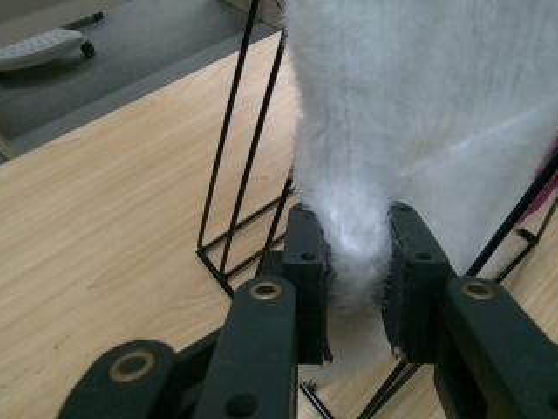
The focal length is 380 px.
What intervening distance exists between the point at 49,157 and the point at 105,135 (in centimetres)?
5.3

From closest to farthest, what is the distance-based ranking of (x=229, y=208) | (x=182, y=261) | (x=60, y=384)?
(x=60, y=384)
(x=182, y=261)
(x=229, y=208)

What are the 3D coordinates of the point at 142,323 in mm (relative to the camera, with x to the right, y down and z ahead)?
(-90, 76, 259)

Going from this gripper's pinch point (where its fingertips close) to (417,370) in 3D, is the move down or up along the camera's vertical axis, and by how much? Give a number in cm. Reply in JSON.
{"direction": "down", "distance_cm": 8.9}

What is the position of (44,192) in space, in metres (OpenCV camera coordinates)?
(-0.203, -0.014, 0.345)

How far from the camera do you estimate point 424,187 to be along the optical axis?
0.10 meters

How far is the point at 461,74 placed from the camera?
0.280ft

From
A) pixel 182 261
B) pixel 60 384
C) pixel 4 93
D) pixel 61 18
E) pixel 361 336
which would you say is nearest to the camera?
pixel 361 336

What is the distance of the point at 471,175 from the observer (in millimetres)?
100

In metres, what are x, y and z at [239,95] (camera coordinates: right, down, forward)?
(-0.040, -0.121, 0.405)

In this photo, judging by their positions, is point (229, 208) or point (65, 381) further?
point (229, 208)

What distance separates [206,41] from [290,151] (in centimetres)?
149.5

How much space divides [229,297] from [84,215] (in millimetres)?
150

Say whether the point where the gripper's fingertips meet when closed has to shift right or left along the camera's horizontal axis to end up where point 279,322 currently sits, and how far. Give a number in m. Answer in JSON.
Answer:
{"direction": "left", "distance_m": 0.019}

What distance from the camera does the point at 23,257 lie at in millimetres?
305

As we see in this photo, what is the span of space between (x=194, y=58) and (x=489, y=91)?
1.64m

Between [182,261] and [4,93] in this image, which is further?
[4,93]

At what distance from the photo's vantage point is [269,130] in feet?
1.20

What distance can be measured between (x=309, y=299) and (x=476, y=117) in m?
0.06

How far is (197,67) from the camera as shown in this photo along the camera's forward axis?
1.53 m

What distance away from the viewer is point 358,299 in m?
0.09

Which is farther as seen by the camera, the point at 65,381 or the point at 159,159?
the point at 159,159

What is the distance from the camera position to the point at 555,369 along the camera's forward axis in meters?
0.04

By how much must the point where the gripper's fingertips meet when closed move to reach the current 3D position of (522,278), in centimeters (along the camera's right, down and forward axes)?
(14.6, 3.9, 13.1)

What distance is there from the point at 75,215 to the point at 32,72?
5.401 ft

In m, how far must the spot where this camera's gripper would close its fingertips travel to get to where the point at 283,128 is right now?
0.27

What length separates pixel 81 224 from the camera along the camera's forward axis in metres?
0.32
